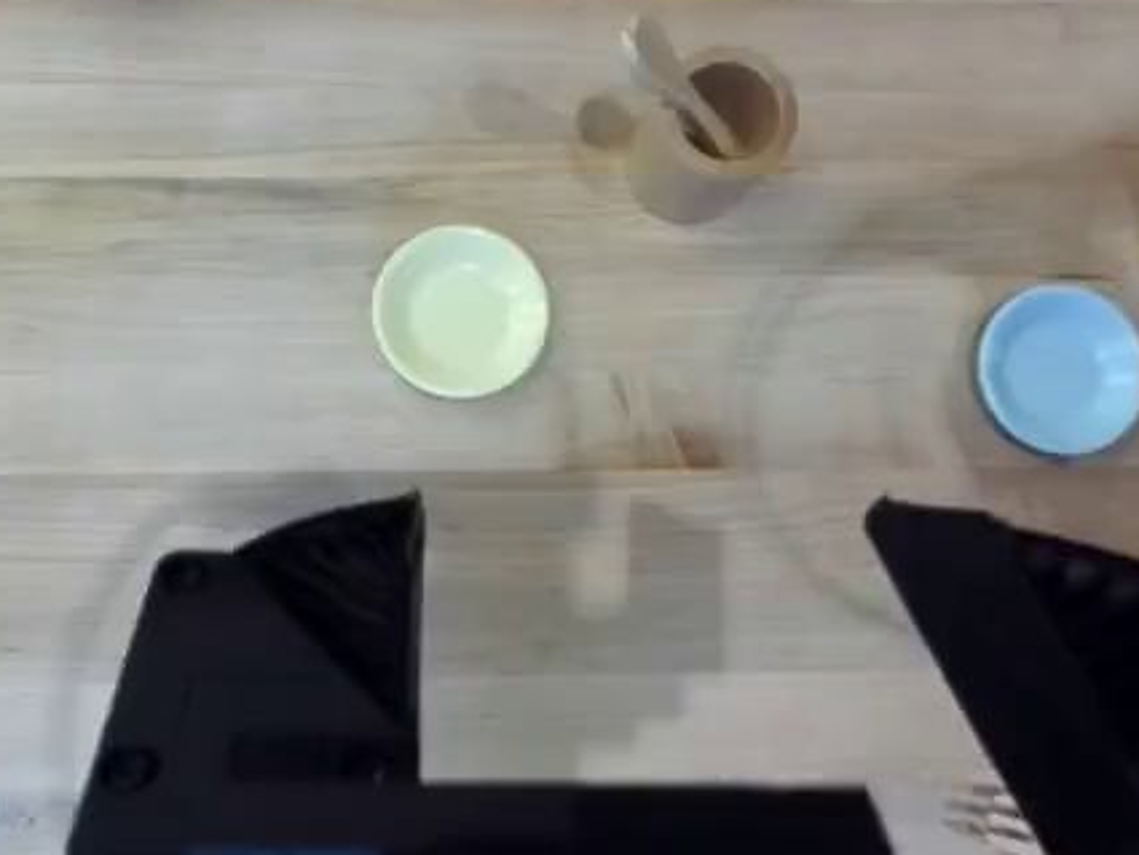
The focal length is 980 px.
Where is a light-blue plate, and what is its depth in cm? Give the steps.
Location: (1065, 371)
Edge pixels: (1062, 285), (1062, 456)
Apparent size = 456 - 285 = 171 px
Actual size: about 8.0 cm
Distance = focal length * actual size / apparent size = 980 * 8.0 / 171 = 45.8 cm
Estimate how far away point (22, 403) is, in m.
0.438
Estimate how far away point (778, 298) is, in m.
0.457
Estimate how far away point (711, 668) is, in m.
0.439
